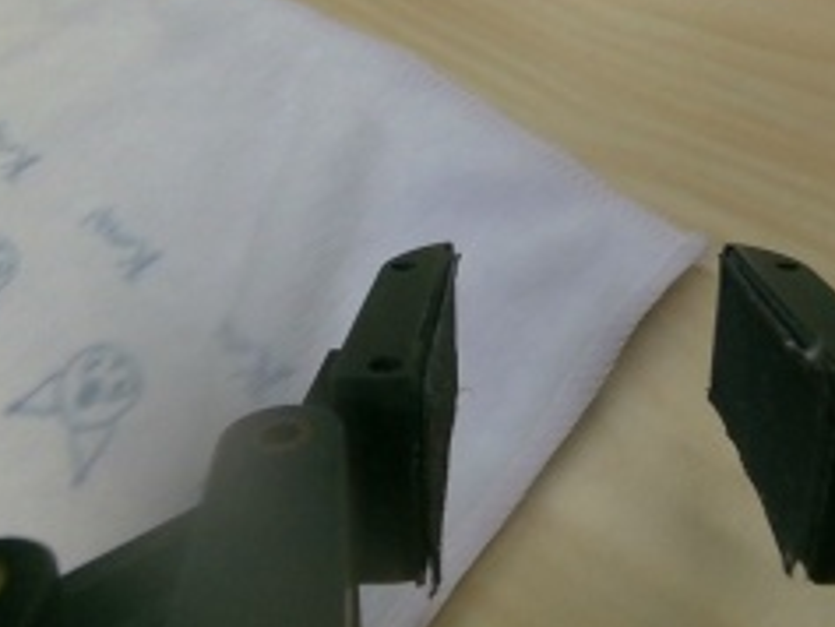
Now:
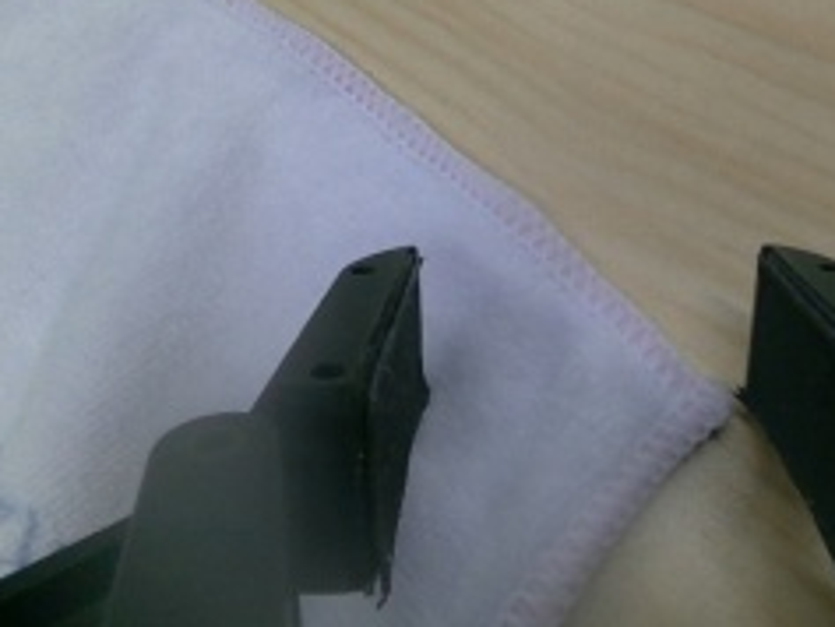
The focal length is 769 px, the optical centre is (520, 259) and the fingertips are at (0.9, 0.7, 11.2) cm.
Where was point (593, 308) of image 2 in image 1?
[616, 216]
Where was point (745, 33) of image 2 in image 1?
[744, 44]
